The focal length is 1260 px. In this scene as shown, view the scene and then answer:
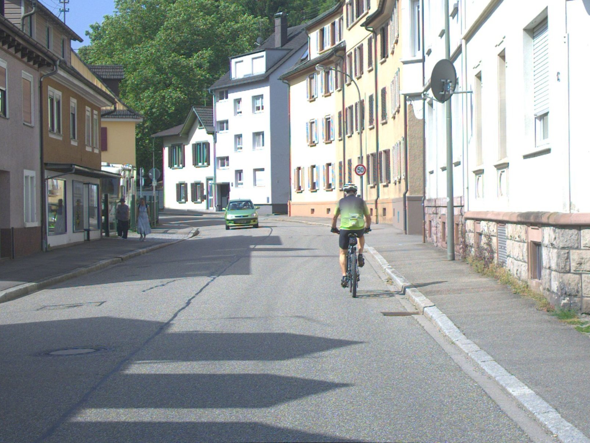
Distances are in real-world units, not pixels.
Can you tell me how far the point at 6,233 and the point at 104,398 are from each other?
68.7 ft

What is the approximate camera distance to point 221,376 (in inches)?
431

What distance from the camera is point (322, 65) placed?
78356 millimetres

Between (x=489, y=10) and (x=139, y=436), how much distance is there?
16909 mm

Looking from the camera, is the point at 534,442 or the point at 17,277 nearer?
the point at 534,442

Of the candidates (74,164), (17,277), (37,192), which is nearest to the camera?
(17,277)

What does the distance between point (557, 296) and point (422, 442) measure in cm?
820

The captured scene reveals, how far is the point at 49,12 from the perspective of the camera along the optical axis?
1563 inches

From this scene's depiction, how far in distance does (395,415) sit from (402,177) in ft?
159

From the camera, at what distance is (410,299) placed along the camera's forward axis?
19164 millimetres

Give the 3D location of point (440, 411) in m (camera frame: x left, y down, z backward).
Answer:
(-1.05, 1.36, -9.13)

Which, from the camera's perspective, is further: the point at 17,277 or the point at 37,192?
the point at 37,192

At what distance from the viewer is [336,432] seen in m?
8.32

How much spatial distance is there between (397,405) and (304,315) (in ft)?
23.8

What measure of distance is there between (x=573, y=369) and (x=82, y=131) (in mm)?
31751

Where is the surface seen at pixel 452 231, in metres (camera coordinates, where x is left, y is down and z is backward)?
(-4.00, 0.26, -32.06)

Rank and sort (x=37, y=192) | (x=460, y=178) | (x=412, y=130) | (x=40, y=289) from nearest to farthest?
(x=40, y=289) → (x=460, y=178) → (x=37, y=192) → (x=412, y=130)

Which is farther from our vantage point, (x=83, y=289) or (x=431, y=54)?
(x=431, y=54)

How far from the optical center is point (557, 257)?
51.7 ft

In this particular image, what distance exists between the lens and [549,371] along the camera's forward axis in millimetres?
10886

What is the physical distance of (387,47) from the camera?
2390 inches

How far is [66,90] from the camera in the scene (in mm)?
38422

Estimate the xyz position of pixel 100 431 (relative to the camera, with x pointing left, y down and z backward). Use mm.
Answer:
(1280, 1371, -8360)
